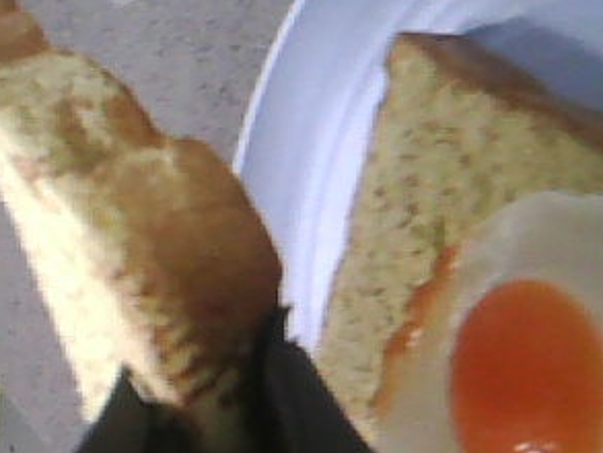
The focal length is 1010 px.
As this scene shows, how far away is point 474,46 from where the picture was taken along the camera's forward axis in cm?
24.3

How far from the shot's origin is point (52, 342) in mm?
529

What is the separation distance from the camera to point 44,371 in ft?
1.761

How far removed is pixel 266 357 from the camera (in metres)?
0.109

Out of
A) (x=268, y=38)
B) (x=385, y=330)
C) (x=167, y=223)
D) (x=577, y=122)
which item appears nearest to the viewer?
(x=167, y=223)

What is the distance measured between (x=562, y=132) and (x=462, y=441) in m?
0.061

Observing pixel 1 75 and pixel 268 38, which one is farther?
pixel 268 38

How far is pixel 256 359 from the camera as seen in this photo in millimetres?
105

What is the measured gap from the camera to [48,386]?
53.3 centimetres

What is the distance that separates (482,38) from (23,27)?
0.148 meters

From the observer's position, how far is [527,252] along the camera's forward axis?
7.43 inches

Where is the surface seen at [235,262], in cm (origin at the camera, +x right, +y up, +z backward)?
(-0.7, -0.4, -10.4)

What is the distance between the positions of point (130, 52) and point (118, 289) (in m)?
0.357

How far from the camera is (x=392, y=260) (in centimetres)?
24.0

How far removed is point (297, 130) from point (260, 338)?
18.5 centimetres

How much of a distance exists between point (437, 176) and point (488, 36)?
0.144 ft

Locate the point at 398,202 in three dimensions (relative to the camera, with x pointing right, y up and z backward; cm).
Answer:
(2.2, 0.6, -23.9)

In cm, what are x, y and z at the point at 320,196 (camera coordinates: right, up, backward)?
(0.5, 0.9, -29.2)

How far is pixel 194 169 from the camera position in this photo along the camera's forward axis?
4.15 inches

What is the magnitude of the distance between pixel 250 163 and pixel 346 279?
0.176 feet

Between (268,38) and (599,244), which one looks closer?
(599,244)

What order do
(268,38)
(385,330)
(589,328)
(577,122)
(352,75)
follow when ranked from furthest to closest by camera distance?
(268,38), (352,75), (385,330), (577,122), (589,328)
